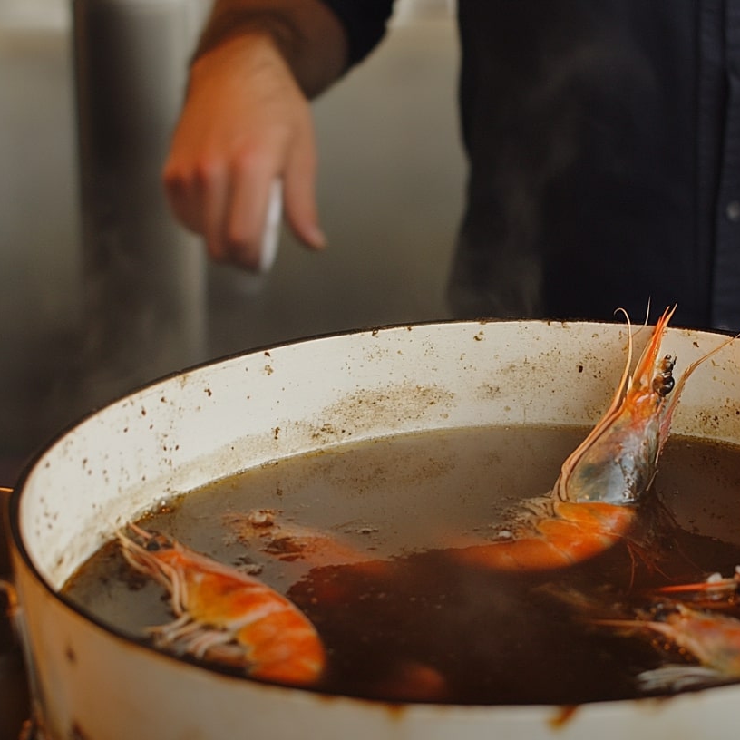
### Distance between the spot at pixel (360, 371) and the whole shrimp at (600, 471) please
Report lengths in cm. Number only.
16

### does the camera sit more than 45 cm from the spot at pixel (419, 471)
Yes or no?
yes

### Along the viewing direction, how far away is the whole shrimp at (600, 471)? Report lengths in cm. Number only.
100

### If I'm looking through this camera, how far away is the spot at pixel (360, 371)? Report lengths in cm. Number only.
106

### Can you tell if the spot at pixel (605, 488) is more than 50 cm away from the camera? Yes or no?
yes

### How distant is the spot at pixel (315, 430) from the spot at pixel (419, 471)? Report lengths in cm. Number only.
7

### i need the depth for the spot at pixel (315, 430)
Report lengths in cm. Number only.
106

